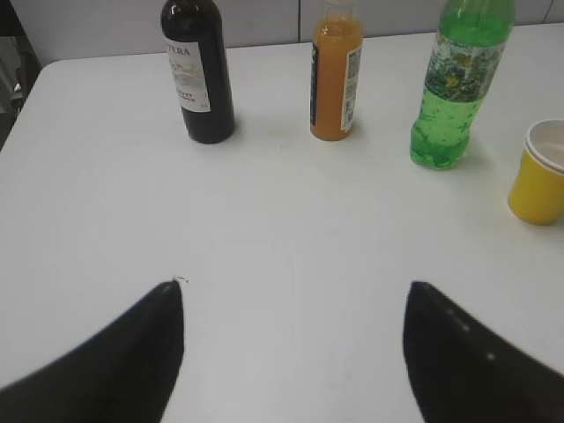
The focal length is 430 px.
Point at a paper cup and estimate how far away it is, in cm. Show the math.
Pixel: (540, 173)
Opposite edges: (536, 123), (536, 225)
Apparent size = 225 - 123 = 102 px
Physical size ≈ 9.5 cm
Depth = focal length * physical size / apparent size = 430 * 9.5 / 102 = 40.0 cm
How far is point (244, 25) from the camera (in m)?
0.642
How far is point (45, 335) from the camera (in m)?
0.354
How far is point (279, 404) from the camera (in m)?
0.315
